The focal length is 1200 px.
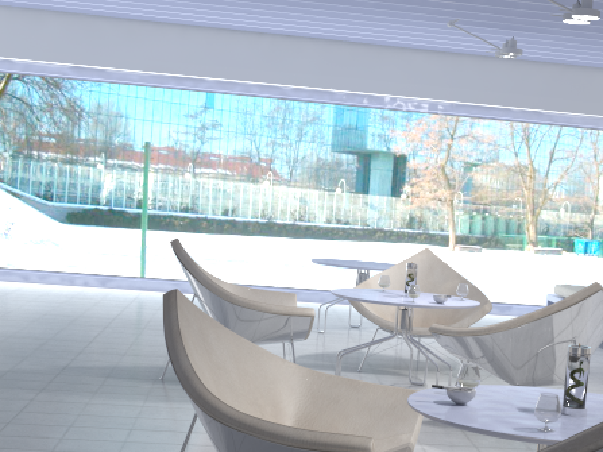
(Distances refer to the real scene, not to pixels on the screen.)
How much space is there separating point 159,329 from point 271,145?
4.78m

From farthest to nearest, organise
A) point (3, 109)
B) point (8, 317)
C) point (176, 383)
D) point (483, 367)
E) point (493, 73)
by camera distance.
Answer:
point (3, 109) > point (493, 73) > point (8, 317) > point (176, 383) > point (483, 367)

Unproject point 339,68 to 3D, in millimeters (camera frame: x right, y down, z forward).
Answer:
(359, -1456, 11268)

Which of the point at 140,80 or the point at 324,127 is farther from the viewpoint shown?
the point at 324,127

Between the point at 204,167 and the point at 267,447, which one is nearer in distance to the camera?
the point at 267,447

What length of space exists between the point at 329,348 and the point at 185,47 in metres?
4.06

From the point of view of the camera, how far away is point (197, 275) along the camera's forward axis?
20.6ft

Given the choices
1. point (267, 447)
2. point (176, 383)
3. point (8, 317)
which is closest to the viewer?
point (267, 447)

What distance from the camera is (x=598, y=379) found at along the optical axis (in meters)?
7.57

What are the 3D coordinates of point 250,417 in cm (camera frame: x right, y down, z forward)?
(-13, 49, 308)

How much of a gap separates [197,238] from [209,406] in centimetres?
997

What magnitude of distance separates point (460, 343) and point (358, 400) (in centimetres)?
199

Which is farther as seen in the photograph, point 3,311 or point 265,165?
point 265,165

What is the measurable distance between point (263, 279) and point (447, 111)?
2952 mm

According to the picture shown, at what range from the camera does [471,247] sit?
13.2 m

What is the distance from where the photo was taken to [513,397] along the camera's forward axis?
3382 millimetres

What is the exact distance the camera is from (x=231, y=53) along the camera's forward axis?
11.2 metres

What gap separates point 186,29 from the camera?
11.2 meters

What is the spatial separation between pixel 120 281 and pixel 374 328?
2882 millimetres

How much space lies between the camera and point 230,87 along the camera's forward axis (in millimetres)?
11371

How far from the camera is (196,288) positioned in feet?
20.8

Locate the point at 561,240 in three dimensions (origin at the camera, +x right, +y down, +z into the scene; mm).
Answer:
(2907, 156, 13206)

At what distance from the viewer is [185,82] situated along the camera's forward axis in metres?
11.4
